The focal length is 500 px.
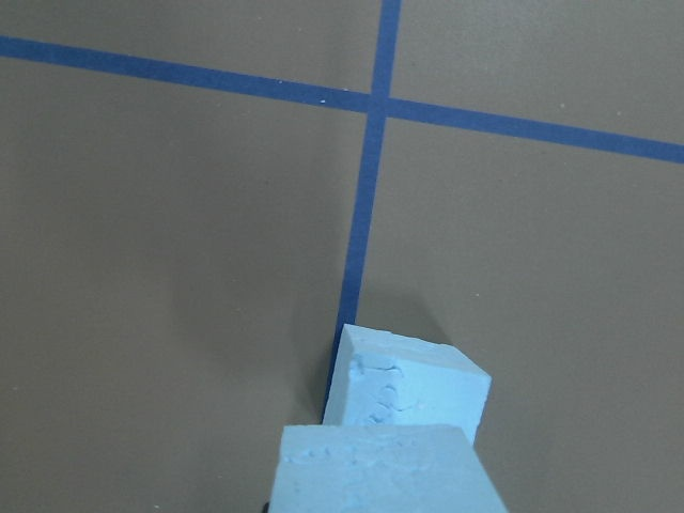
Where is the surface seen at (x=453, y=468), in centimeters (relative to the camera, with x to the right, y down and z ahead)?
(3.2, 6.0, 14.1)

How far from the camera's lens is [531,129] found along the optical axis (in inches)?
10.42

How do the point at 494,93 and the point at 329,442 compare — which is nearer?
the point at 329,442

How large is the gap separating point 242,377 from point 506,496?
0.528 ft

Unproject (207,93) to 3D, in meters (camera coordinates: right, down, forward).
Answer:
(-0.068, -0.084, 0.251)

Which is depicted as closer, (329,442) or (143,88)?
(329,442)

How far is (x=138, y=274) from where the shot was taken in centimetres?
25.4

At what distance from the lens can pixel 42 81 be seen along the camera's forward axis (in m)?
0.244

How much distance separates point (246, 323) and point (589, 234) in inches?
7.53

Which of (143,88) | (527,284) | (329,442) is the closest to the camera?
(329,442)

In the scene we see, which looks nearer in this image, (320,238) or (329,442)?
(329,442)

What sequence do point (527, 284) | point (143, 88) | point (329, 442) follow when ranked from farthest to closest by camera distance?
point (527, 284), point (143, 88), point (329, 442)

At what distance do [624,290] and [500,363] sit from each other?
3.16 inches

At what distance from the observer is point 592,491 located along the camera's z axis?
11.03 inches

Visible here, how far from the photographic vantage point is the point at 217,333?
0.851ft

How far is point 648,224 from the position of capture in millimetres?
273

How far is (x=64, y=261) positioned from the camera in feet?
0.824

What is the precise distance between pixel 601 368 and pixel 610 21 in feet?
0.618

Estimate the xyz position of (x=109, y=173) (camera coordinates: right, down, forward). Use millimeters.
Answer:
(-117, -43, 250)

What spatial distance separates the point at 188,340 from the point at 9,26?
178mm

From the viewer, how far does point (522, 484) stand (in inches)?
10.90

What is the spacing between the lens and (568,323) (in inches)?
10.75

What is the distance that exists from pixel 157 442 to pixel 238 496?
5.2 cm
